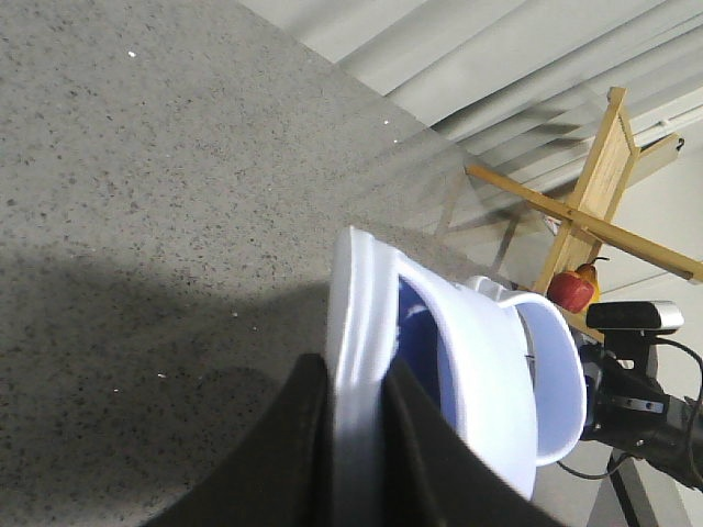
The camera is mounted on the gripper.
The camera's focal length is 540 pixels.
(1) Can you measure pixel <84, 332> to pixel <322, 51>?
A) 7.9 in
B) 11.7 in
C) 5.3 in
D) 17.3 in
Solution: D
(2) Taking pixel <84, 332> as the closer one, how much farther is pixel <322, 51>?
A) 7.8 in
B) 24.3 in
C) 4.4 in
D) 13.8 in
Solution: D
(3) depth from camera for pixel <461, 176>
A) 18.8 in
B) 37.0 in
C) 9.6 in
D) 72.9 in
Solution: B
